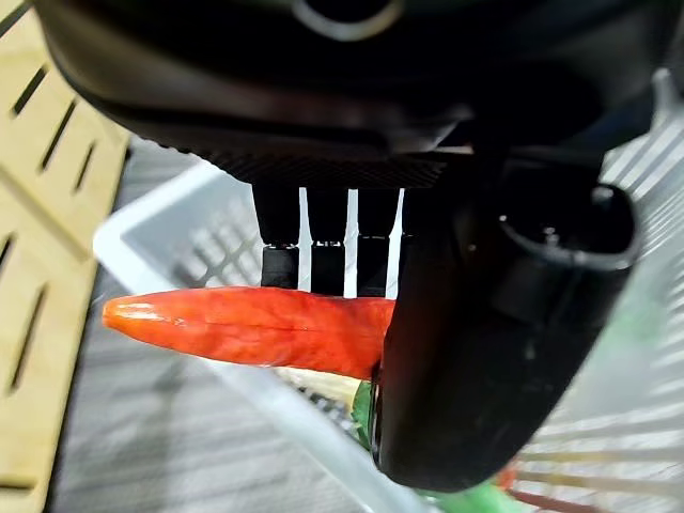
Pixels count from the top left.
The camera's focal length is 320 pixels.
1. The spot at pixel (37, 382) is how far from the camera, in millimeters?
Looks like 503 millimeters.
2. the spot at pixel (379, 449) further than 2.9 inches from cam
yes
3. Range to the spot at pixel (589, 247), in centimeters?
Around 4.8 centimeters.
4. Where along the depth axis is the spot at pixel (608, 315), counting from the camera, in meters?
The spot at pixel (608, 315) sits about 0.052 meters away.
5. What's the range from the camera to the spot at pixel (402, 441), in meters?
I'd say 0.080 meters.
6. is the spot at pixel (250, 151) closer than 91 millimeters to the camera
yes
